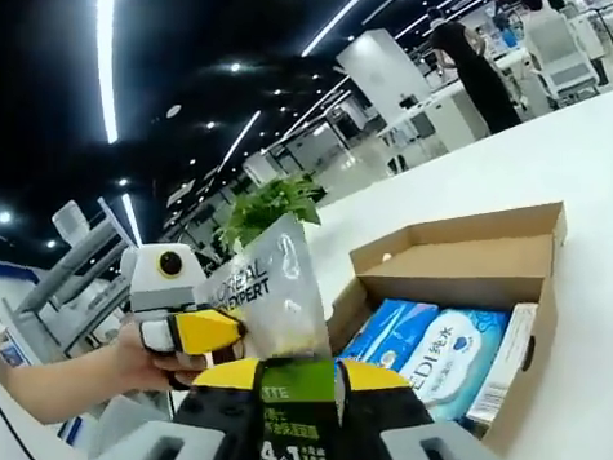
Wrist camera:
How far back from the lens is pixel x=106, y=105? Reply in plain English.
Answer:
Depth: 5.5ft.
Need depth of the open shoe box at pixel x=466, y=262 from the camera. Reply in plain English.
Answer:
Estimated at 1.0ft.
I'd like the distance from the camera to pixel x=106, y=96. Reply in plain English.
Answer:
Around 5.2ft.
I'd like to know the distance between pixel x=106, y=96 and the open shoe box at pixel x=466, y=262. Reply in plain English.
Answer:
approx 8.3ft
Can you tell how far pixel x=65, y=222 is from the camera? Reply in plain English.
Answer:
Its depth is about 5.9ft.
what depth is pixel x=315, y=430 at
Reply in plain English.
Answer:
The camera is 0.3ft from pixel x=315, y=430.
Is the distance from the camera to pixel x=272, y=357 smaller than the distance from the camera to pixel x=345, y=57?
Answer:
Yep.
